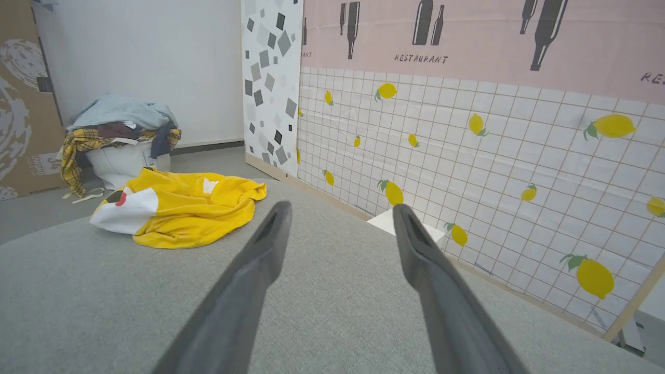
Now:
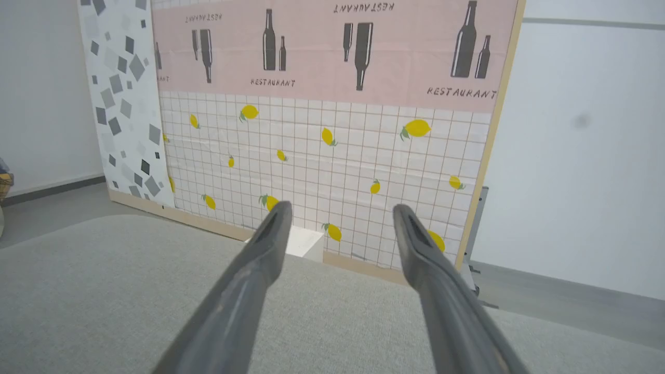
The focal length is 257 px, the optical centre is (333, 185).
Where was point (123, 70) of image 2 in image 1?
[272, 46]
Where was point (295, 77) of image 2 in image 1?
[449, 52]
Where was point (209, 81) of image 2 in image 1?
[350, 57]
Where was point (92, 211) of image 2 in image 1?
[232, 168]
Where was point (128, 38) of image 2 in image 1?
[279, 15]
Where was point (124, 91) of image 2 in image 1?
[270, 65]
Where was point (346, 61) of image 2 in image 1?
[522, 33]
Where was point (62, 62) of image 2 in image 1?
[223, 38]
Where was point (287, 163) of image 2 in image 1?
[418, 149]
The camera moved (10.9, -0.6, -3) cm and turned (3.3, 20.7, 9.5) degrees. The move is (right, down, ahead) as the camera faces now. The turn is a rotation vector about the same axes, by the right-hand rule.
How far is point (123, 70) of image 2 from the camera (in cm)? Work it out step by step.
Match in image 1: (272, 46)
Lens distortion: too large to triangulate
Depth ≈ 108.8 cm
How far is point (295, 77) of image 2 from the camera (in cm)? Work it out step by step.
Match in image 1: (449, 52)
Lens distortion: small
Corrected for the turn = (449, 52) rotated by (-3.3, -20.7, -9.5) degrees = (328, 71)
Shift in x = 328 - 295 = 33 px
Pixels from centre = 328 - 333 = -5 px
Depth = (focal length * move right - pixels from centre * move ahead) / shift = (257 * 10.9 - (-5) * (-3)) / 33 = (2801.3 - 15) / 33 = 2786.3 / 33 = 84.4 cm
